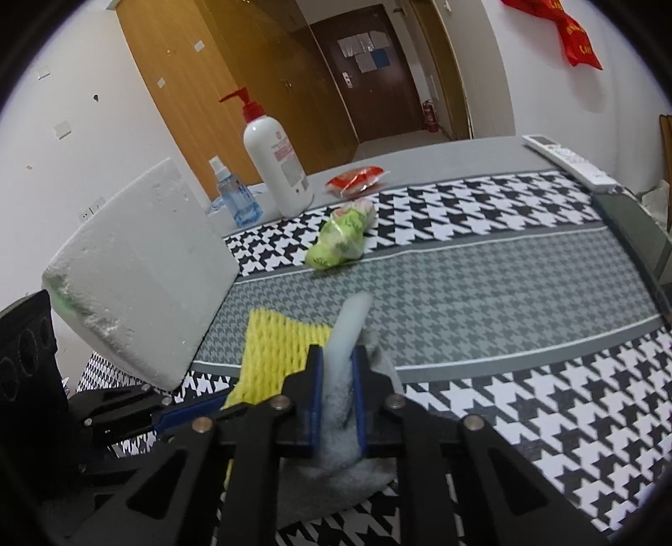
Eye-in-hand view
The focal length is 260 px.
Comparing how far point [369, 173] and point [316, 193] are from the camera, the nearer is point [369, 173].
The range from the camera to point [352, 194] is 31.5 cm.
From the camera's viewpoint, the farther of point [391, 223] and point [542, 247] is point [391, 223].
The camera sees point [299, 121] at a depth of 162.6 cm.
